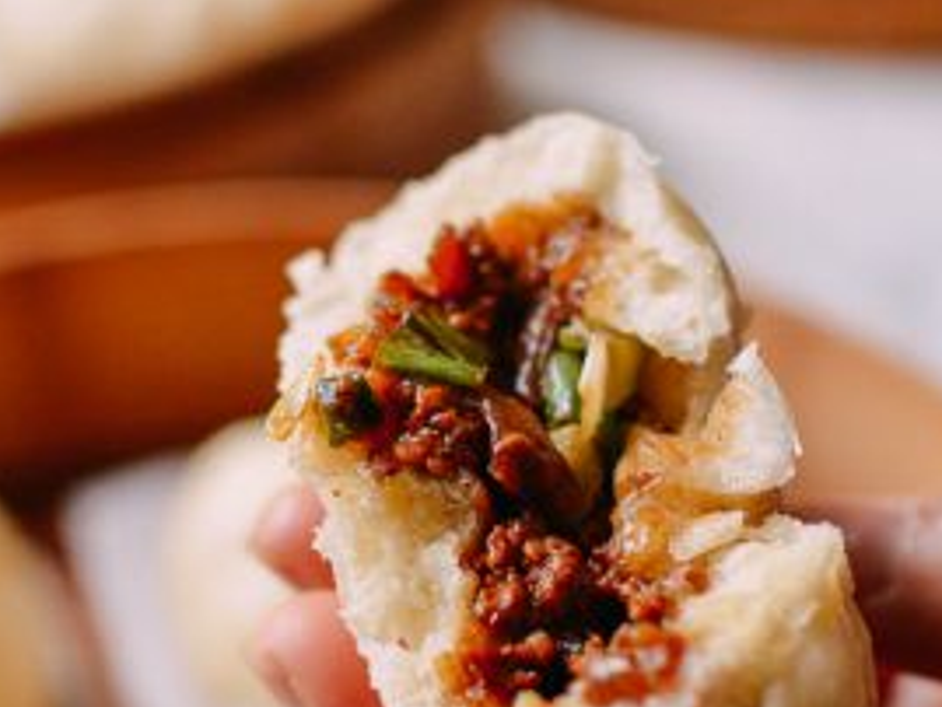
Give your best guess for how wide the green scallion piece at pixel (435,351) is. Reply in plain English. About 7 millimeters, judging by the image.
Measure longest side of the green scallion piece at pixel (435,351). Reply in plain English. 11 millimeters or so.
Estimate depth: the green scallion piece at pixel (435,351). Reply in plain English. It's about 339 millimeters away.
